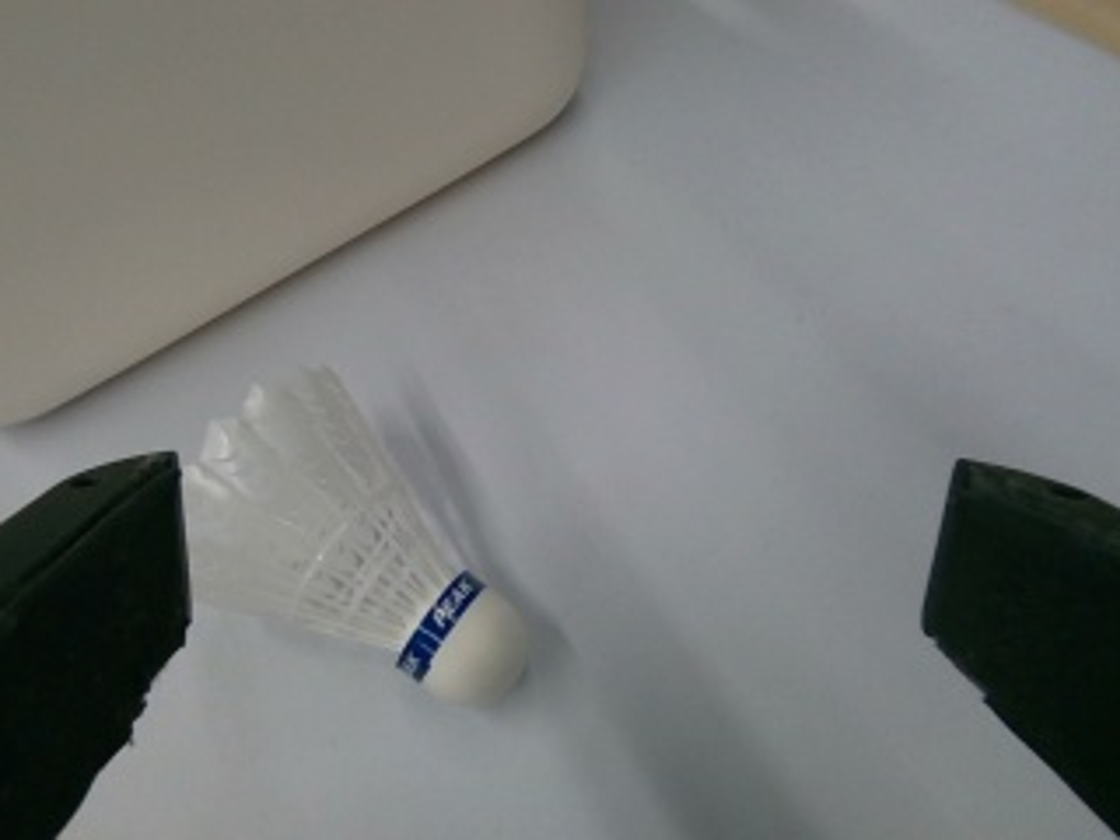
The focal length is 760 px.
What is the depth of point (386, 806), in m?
0.168
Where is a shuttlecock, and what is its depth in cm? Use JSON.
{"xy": [351, 540], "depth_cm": 17.5}
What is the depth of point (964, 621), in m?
0.086
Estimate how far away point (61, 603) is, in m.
0.067
